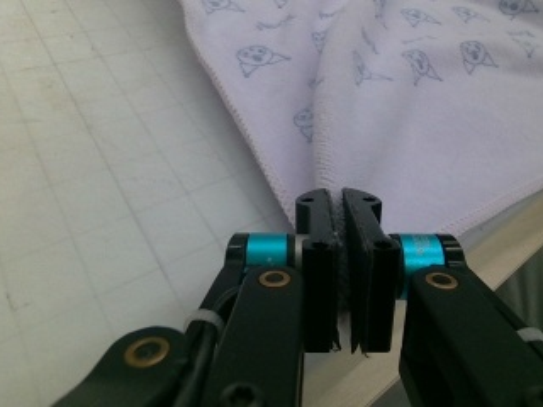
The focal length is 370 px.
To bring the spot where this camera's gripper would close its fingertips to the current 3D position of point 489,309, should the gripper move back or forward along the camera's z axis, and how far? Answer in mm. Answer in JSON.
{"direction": "back", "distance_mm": 51}

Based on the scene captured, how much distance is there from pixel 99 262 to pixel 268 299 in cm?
7.7

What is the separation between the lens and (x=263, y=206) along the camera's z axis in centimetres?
14.0

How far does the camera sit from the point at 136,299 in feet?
0.376

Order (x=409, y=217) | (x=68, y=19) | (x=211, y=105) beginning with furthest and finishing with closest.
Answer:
(x=68, y=19), (x=211, y=105), (x=409, y=217)

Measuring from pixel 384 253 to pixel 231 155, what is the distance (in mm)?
96

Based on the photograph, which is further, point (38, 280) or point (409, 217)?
point (409, 217)

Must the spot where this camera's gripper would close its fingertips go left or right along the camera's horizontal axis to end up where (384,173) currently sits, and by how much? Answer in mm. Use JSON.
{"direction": "right", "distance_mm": 29}

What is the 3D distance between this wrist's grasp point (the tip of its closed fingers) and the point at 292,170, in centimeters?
3.6

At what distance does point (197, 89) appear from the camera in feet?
0.588

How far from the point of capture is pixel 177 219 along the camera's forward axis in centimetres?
13.4

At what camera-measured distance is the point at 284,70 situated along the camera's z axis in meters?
0.186

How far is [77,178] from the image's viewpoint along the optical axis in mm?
138

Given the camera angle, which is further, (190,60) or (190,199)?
(190,60)

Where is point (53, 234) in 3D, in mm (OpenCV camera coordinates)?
(-70, 10, 124)

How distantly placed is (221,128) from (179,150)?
2.3 cm

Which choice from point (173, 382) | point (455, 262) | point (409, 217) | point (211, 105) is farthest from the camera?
point (211, 105)

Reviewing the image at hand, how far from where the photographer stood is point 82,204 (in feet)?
0.434

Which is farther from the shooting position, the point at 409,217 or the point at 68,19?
the point at 68,19

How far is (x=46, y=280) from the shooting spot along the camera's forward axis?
0.375 feet

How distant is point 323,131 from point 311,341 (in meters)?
0.086

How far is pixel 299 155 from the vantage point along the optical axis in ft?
0.486

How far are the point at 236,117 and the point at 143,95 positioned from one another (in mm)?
47

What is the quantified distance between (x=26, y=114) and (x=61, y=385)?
0.358ft

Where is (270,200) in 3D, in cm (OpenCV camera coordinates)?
(0.0, -0.1, 14.0)

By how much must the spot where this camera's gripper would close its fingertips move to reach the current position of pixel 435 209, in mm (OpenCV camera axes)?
(47, -4, 32)

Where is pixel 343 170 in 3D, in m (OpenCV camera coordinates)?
(0.027, -0.012, 0.134)
